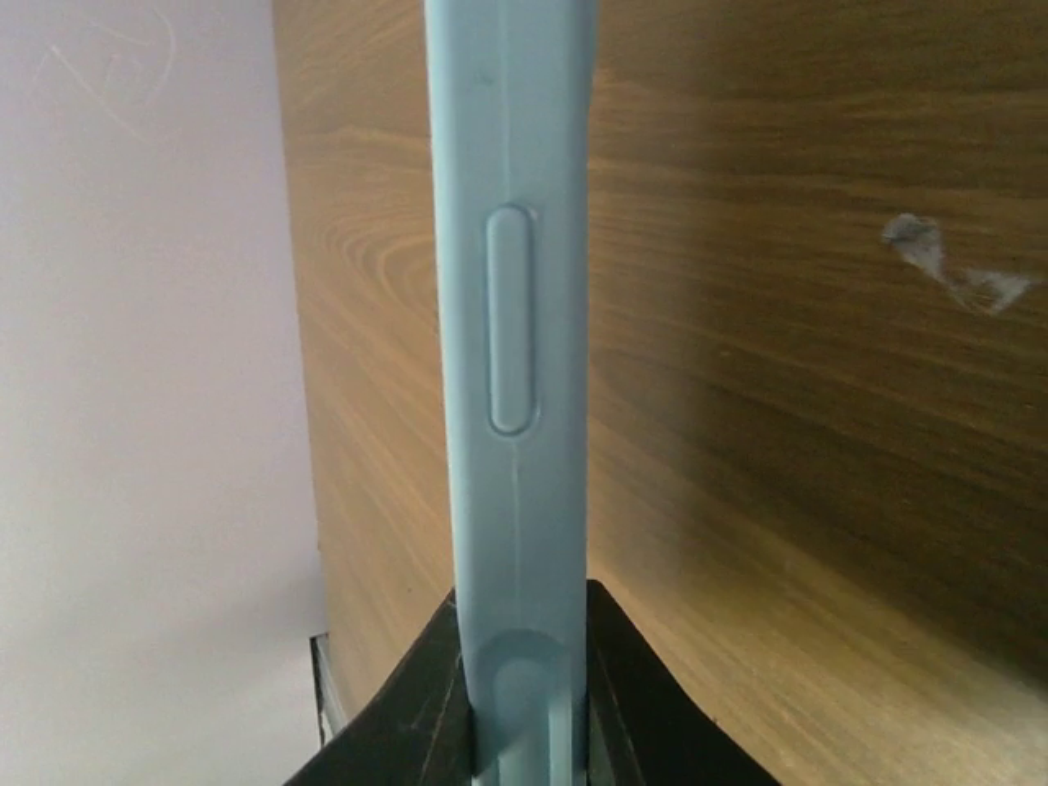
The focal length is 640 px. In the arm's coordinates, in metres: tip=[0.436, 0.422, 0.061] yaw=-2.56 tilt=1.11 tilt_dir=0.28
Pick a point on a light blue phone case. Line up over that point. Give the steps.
Light blue phone case: at (511, 246)
Where the gripper would land: (734, 558)
Offset right in the image: about 0.033 m (as if seen from straight overhead; perspective puts the point's pixel left of the landing spot)
Offset up in the image: about 0.052 m
Image right, in the arm's axes = (cos(yaw), sin(yaw)) = (cos(-2.56), sin(-2.56)) = (-0.836, -0.549)
Image up, in the arm's axes = (-sin(yaw), cos(yaw)) = (0.549, -0.836)
Move = offset right * image right + offset up * image up = 0.033 * (-0.836, -0.549) + 0.052 * (0.549, -0.836) = (0.001, -0.062) m
Goal = tip + move = (0.436, 0.422) + (0.001, -0.062) = (0.437, 0.360) m
Distance to move = sqrt(0.001^2 + (-0.062)^2) = 0.062 m
Lined up to begin with (within 0.02 m)? 0.062 >= 0.02, so no
